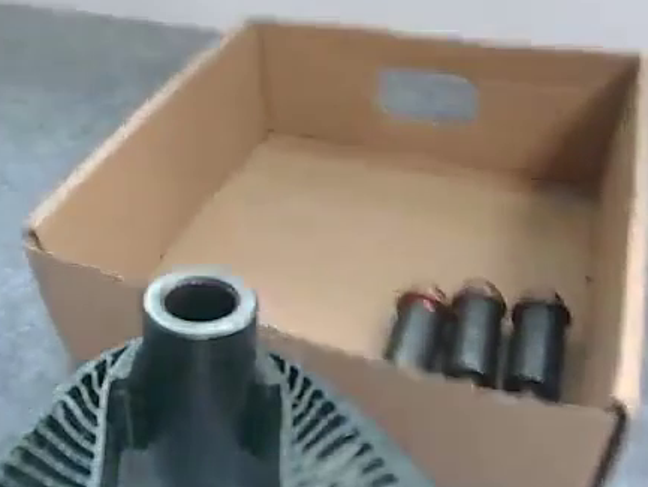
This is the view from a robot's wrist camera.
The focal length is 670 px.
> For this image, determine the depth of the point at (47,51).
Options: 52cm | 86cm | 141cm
52cm
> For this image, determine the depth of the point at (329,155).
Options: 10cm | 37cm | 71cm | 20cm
37cm
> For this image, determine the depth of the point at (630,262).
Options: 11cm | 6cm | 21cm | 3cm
21cm
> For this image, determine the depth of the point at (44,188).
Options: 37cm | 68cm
37cm
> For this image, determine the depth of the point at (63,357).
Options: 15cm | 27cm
27cm
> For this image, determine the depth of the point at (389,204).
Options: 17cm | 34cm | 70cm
34cm
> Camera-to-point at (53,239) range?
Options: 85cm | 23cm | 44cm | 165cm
23cm
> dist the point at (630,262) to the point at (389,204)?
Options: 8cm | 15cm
15cm
